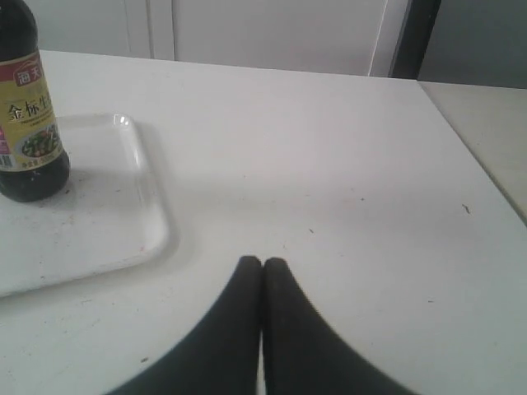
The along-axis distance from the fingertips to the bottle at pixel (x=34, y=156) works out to 23 centimeters.
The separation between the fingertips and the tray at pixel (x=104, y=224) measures 28 centimeters.
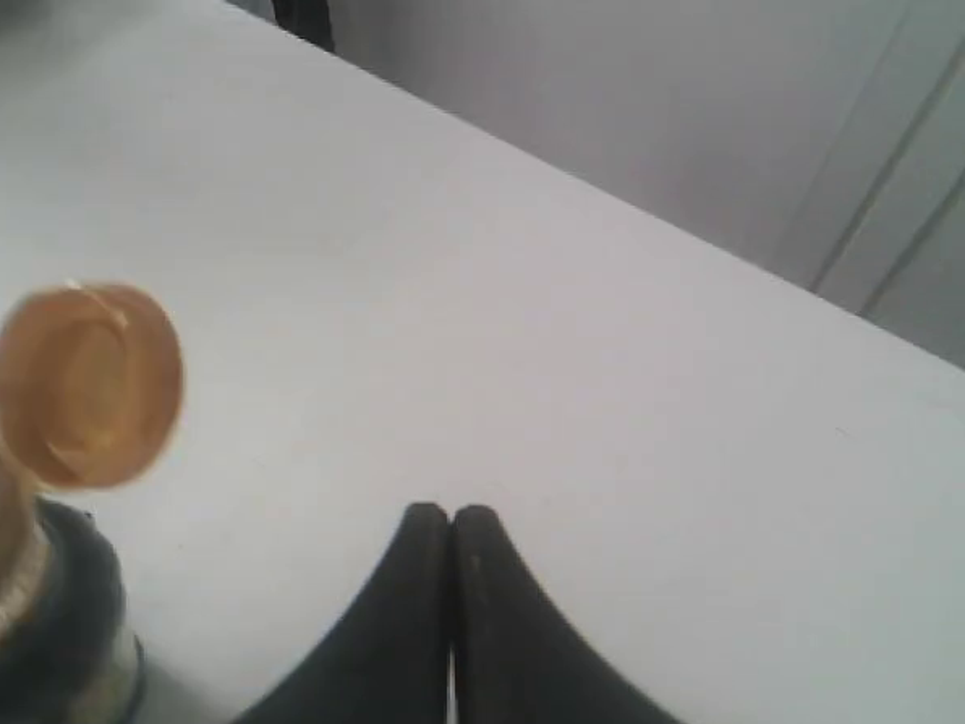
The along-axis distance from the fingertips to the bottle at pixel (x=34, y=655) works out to 7 centimeters.
